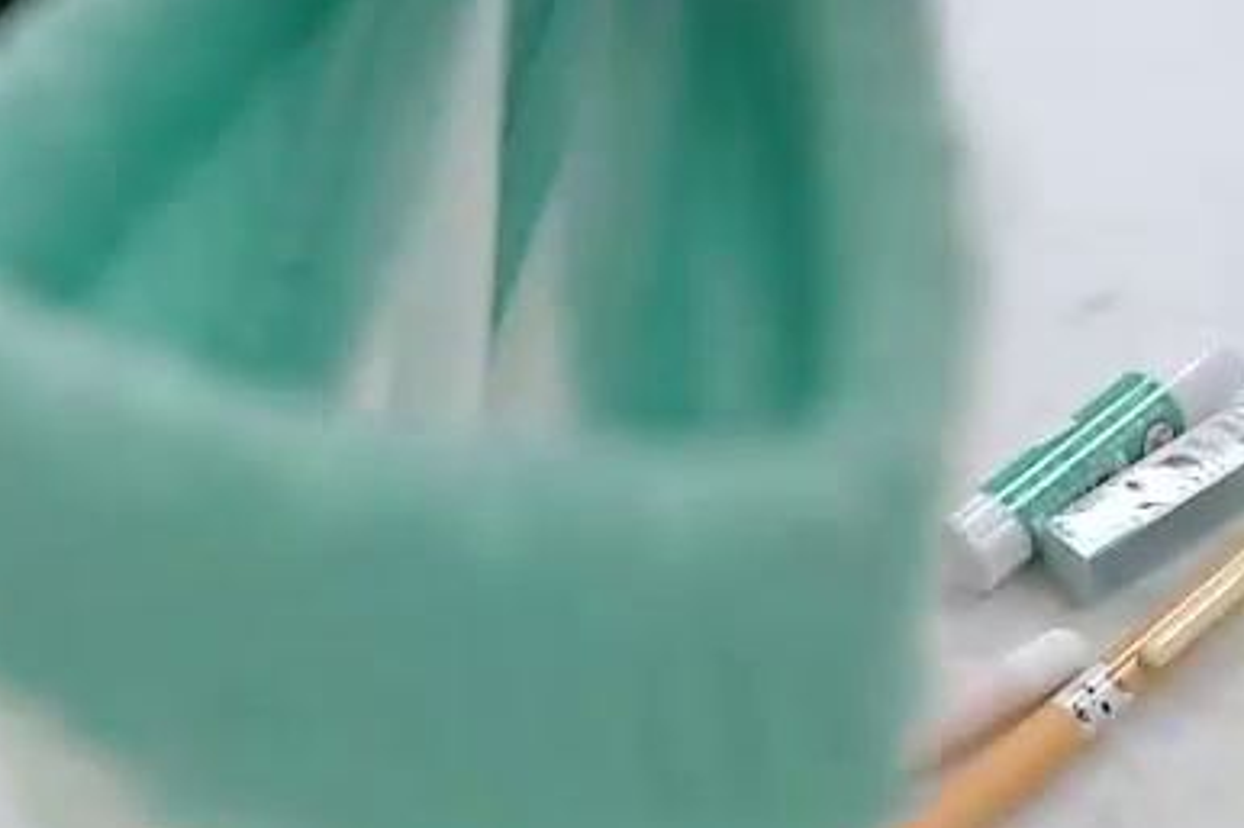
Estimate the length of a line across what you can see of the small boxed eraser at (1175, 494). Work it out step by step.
Physical size ≈ 2.1 cm
Opposite edges: (1152, 456), (1200, 536)
Size in pixels = √((1200 - 1152)² + (536 - 456)²) = 93 px
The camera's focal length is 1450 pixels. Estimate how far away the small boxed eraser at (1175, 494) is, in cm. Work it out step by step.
Distance from the camera = focal length · physical size / size in pixels = 1450 · 2.1 / 93 = 32.7 cm
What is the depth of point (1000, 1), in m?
0.497
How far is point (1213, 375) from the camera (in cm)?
33.5
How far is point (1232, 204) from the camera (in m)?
0.391
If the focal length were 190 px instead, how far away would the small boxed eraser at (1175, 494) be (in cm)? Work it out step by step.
Distance from the camera = focal length · physical size / size in pixels = 190 · 2.1 / 93 = 4.3 cm
